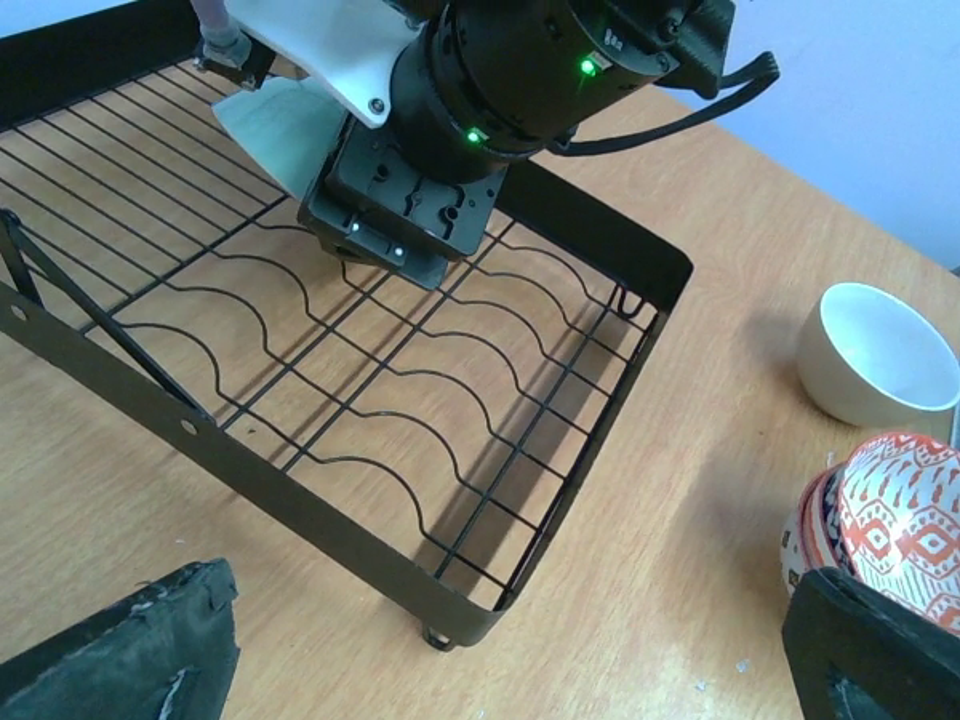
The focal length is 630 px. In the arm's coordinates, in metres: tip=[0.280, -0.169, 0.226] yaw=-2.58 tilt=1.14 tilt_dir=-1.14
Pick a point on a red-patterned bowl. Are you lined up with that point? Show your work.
Red-patterned bowl: at (933, 535)
Going straight down, the gripper lands: below the image
Offset right in the image ~ 0.292 m
Offset up in the image ~ 0.121 m
Image right, in the arm's axes = (cos(yaw), sin(yaw)) = (cos(-2.58), sin(-2.58)) = (-0.846, -0.533)
Image up, in the arm's axes = (-sin(yaw), cos(yaw)) = (0.533, -0.846)
Move = offset right * image right + offset up * image up = 0.292 * (-0.846, -0.533) + 0.121 * (0.533, -0.846) = (-0.183, -0.258) m
Goal = tip + move = (0.280, -0.169) + (-0.183, -0.258) = (0.097, -0.427) m
Length of the move = sqrt((-0.183)**2 + (-0.258)**2) = 0.316 m
Lined up (within 0.02 m)? 0.316 >= 0.02, so no
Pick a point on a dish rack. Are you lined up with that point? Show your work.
Dish rack: at (421, 431)
Going straight down, the gripper lands: below the image
Offset right in the image ~ 0.004 m
Offset up in the image ~ 0.168 m
Image right, in the arm's axes = (cos(yaw), sin(yaw)) = (cos(-2.58), sin(-2.58)) = (-0.846, -0.533)
Image up, in the arm's axes = (-sin(yaw), cos(yaw)) = (0.533, -0.846)
Move = offset right * image right + offset up * image up = 0.004 * (-0.846, -0.533) + 0.168 * (0.533, -0.846) = (0.086, -0.144) m
Goal = tip + move = (0.280, -0.169) + (0.086, -0.144) = (0.366, -0.313) m
Length of the move = sqrt(0.086**2 + (-0.144)**2) = 0.168 m
Lined up (within 0.02 m)? 0.168 >= 0.02, so no
